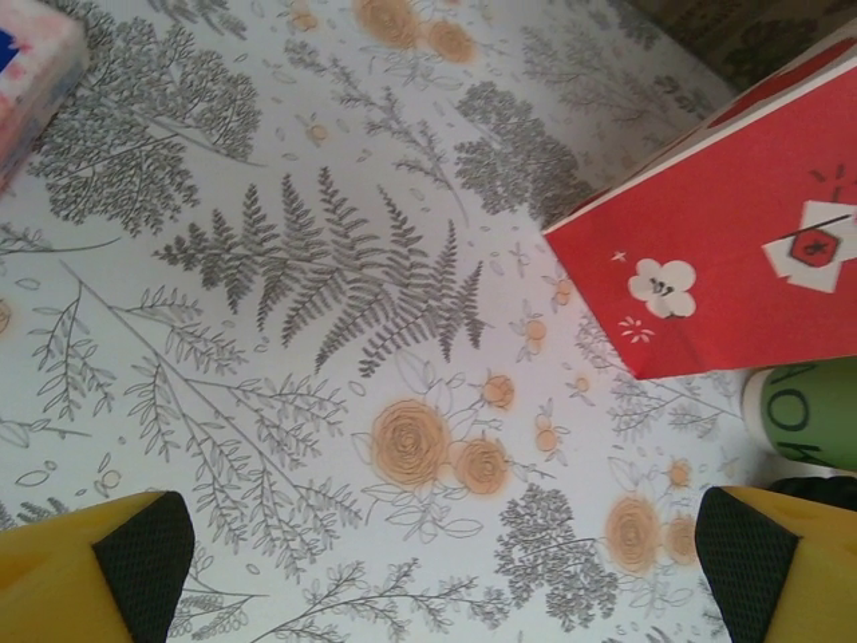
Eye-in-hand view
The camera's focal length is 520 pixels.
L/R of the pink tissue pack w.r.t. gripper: Left.
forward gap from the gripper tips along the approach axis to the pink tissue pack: 14.4 centimeters.
